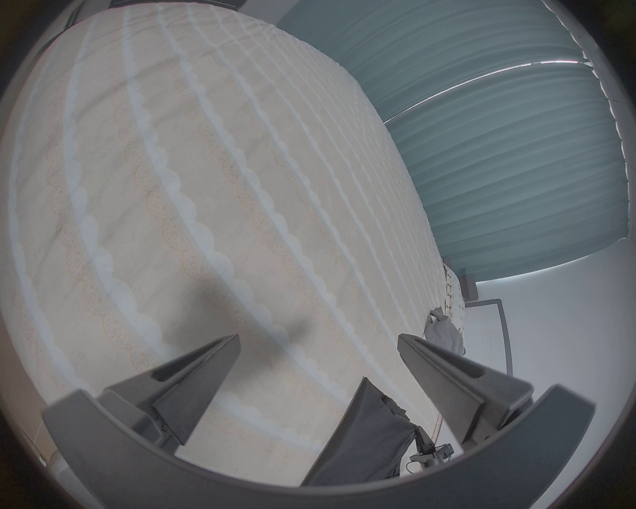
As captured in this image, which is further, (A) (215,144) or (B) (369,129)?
(B) (369,129)

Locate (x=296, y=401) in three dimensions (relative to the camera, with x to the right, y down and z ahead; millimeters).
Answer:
(-22, 157, 149)

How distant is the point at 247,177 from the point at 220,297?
4.81 inches

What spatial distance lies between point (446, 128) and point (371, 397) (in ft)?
5.275

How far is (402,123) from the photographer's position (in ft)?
3.456

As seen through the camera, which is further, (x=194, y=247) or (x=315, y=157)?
(x=315, y=157)

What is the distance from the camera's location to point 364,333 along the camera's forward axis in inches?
9.94

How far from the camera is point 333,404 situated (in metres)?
0.181

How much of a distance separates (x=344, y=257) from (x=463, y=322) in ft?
4.918

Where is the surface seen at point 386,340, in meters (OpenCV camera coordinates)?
(0.133, 0.167, 0.299)

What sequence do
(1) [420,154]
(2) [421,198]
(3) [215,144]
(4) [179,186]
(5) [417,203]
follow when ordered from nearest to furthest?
(4) [179,186] → (3) [215,144] → (5) [417,203] → (1) [420,154] → (2) [421,198]

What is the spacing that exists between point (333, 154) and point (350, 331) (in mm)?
307

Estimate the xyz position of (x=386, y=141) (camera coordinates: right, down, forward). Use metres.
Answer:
(0.340, -0.562, 0.721)

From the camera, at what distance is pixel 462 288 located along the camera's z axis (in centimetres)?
131.3

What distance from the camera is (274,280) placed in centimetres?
16.5

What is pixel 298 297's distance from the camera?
0.181 m

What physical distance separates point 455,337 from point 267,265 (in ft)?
2.200

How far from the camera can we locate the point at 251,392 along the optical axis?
122 mm

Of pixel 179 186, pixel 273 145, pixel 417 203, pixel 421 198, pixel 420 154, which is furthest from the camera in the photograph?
pixel 421 198

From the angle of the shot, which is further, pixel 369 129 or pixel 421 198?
pixel 421 198

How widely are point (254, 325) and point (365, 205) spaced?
0.995 feet

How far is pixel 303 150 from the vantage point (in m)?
0.238

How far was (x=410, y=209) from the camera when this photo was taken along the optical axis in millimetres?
682
